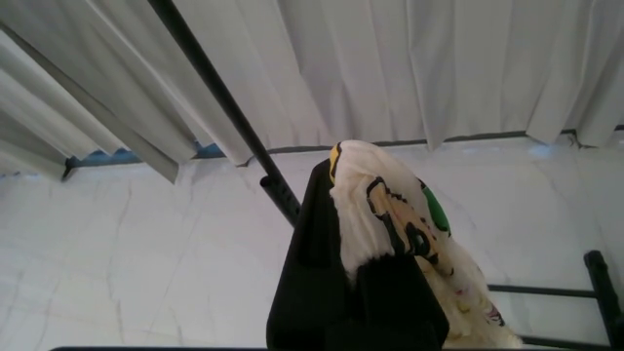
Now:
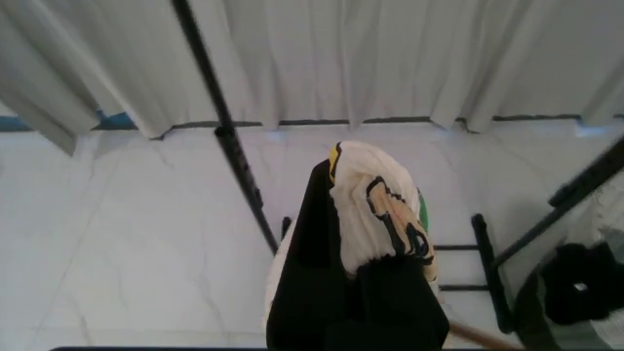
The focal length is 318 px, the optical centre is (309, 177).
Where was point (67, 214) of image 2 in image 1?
[171, 233]
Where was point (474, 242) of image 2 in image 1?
[589, 287]
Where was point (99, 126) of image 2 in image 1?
[197, 155]
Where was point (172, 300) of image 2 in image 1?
[249, 320]
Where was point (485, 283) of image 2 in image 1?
[606, 342]
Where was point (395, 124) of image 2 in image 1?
[482, 141]
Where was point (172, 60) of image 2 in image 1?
[250, 95]
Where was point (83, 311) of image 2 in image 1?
[179, 321]
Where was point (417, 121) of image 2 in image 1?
[511, 136]
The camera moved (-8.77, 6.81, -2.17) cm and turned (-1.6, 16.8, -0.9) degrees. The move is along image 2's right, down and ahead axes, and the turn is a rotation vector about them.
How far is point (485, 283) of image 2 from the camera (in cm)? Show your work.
Same point in image 1: (606, 342)
Lens distortion: small
Without the rotation = (606, 342) rotated by (1.6, -16.8, 0.9) degrees = (462, 305)
Disparity in x = 462 - 485 = -23 px
Pixels from centre = 462 - 309 = 153 px
Depth = (focal length × move right - pixels from centre × move ahead) / disparity = (318 × (-8.77) - 153 × (-2.17)) / (-23) = (-2788.86 - (-332.01)) / (-23) = -2456.85 / (-23) = 106.8 cm
